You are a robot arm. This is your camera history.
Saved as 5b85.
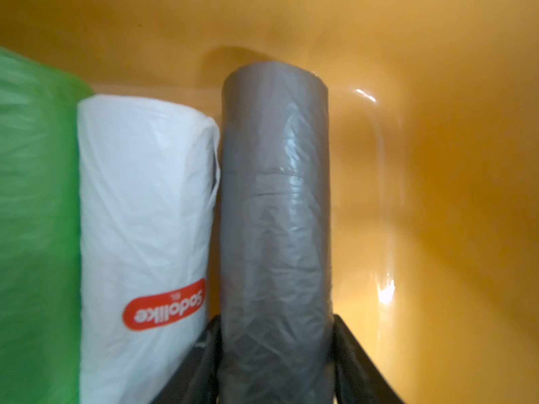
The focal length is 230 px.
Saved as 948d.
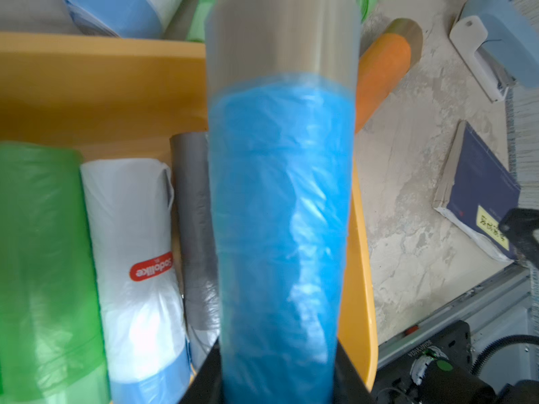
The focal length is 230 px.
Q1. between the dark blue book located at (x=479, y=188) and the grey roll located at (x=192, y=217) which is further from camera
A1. dark blue book

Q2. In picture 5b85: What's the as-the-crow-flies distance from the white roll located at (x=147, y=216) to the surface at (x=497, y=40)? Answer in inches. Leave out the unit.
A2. 5.2

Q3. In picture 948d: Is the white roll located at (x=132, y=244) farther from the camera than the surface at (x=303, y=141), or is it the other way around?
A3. white roll located at (x=132, y=244)

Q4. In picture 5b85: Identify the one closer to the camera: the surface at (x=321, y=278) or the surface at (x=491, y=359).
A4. surface at (x=321, y=278)

